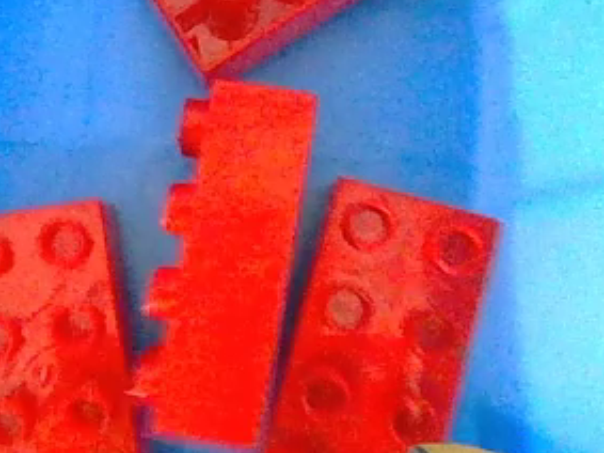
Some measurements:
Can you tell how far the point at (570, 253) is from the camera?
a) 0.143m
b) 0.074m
a
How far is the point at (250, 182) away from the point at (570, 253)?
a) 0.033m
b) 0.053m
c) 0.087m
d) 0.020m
b
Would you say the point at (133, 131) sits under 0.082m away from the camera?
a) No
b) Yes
a
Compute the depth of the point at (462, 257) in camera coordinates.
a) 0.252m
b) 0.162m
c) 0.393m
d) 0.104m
b
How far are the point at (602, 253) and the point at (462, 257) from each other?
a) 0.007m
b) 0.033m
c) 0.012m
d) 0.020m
b
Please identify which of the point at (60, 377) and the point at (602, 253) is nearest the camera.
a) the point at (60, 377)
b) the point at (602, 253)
b
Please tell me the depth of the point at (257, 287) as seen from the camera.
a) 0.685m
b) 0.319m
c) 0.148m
c
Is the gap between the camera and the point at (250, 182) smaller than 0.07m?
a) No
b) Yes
a
